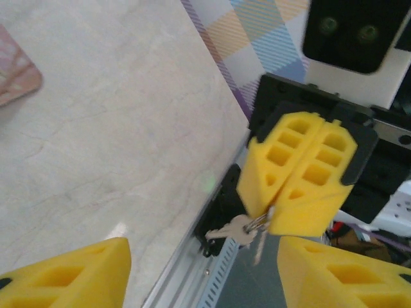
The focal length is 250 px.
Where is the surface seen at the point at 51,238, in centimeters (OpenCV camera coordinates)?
(-16.6, 9.3, 27.6)

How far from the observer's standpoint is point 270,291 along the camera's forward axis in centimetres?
56.6

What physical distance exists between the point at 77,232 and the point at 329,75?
11.94 inches

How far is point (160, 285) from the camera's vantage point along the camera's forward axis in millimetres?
363

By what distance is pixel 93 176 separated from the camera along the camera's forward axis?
328 millimetres

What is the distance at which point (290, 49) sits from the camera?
0.587 m

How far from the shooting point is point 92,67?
14.24 inches

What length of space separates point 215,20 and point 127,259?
0.652m

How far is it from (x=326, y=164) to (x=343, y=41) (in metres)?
0.063

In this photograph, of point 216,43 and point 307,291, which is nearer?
point 307,291

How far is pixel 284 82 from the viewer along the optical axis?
0.514 ft

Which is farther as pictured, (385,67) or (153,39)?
(153,39)

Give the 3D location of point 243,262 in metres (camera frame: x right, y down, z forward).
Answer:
(0.085, 0.223, 0.519)

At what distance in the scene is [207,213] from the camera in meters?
0.461

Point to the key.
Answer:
(234, 228)

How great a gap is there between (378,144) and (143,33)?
427mm

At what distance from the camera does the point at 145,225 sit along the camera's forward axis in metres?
0.370

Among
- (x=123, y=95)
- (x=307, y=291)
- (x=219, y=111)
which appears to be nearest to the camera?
(x=307, y=291)
